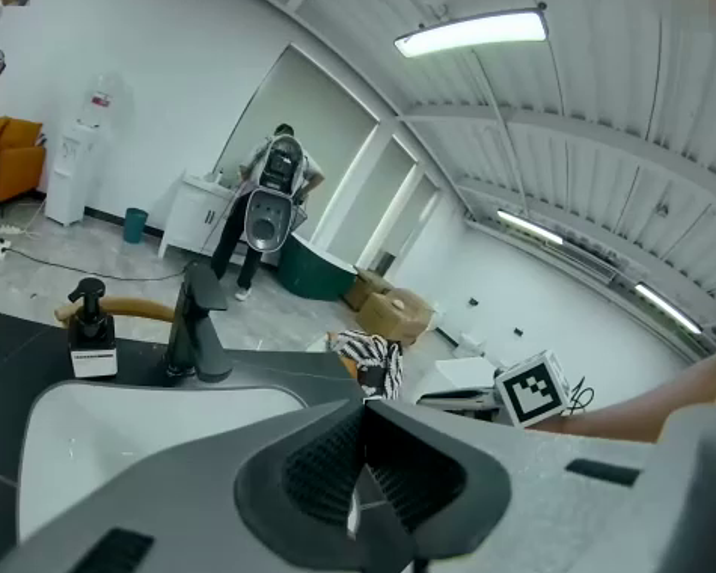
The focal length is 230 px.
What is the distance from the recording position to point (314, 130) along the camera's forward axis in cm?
242.5

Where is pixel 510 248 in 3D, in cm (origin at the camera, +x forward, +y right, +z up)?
(418.3, 315.7, 81.2)

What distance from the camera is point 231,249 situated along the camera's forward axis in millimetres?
1737

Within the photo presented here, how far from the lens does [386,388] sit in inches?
50.28

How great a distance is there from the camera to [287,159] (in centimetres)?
158.8

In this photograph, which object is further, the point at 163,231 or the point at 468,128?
the point at 468,128

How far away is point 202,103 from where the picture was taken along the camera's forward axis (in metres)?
1.602

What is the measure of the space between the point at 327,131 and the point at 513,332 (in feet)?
15.114

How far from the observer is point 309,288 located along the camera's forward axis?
266.9 cm

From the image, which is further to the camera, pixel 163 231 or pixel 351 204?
pixel 351 204

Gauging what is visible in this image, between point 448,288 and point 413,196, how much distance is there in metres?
2.272

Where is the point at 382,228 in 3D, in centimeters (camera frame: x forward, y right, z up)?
(367.9, 39.7, 96.1)

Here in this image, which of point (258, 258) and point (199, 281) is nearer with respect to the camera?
point (199, 281)

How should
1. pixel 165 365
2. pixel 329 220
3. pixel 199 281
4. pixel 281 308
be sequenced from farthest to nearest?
pixel 329 220
pixel 281 308
pixel 165 365
pixel 199 281

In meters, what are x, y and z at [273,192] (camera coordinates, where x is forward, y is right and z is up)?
(1.557, -0.621, 0.698)

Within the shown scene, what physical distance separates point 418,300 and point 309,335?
169.7cm

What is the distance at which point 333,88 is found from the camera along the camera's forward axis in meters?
2.249

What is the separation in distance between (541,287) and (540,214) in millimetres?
1666

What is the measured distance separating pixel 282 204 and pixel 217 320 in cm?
99.3

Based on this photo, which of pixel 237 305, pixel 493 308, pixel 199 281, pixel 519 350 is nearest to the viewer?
pixel 199 281

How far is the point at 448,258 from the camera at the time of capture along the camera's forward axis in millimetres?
5119

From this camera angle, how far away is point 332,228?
3.127 m

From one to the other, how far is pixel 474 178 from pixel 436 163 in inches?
27.85
